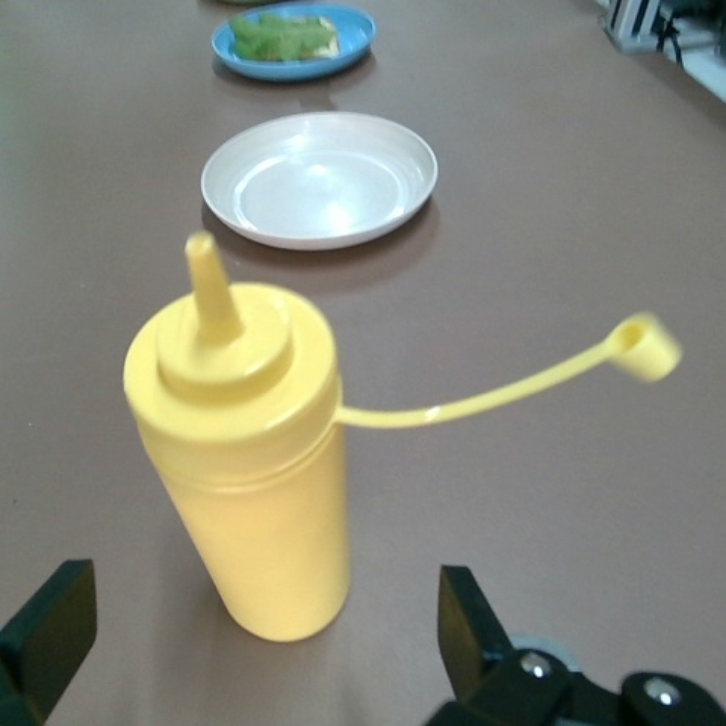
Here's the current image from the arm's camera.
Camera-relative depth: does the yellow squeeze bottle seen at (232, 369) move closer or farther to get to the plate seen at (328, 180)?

farther

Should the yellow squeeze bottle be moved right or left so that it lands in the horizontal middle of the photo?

right

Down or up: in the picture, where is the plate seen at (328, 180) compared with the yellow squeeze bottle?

up

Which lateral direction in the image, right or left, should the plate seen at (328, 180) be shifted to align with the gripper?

left

